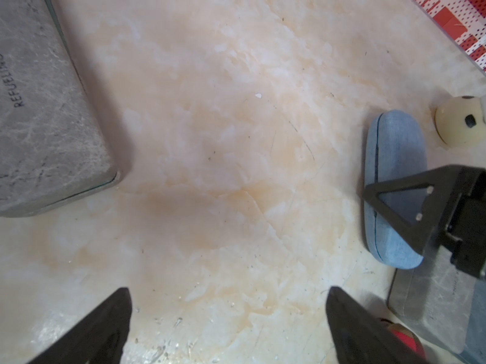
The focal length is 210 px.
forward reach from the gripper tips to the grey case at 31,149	4.7 cm
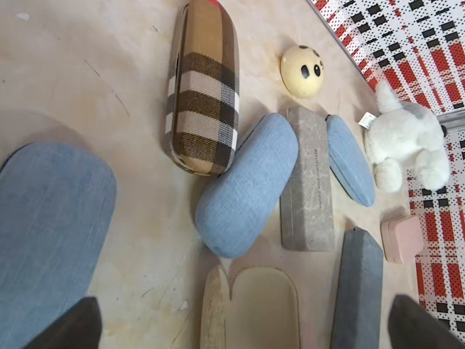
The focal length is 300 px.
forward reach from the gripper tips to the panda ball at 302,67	32.5 cm
